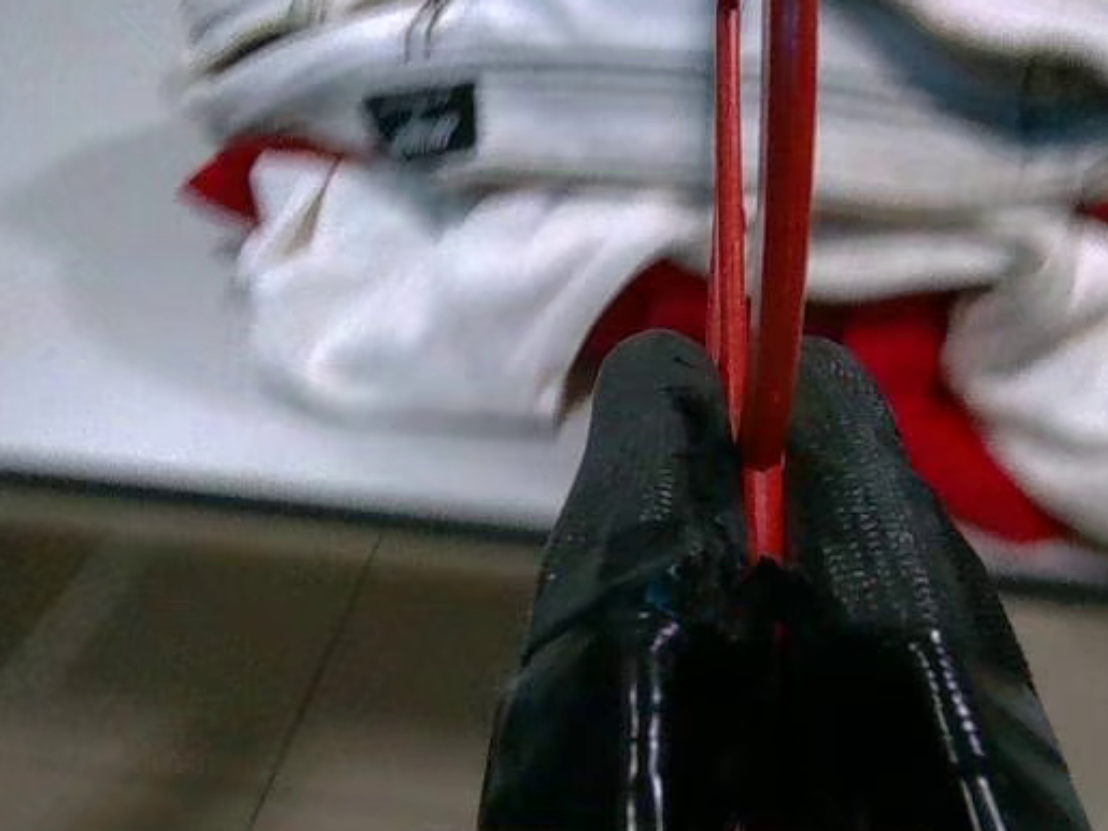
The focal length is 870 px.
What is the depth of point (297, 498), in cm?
23.5
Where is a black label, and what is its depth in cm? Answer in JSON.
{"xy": [424, 125], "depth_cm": 25.9}
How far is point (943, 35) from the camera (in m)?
0.212
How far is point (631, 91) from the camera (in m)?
0.240
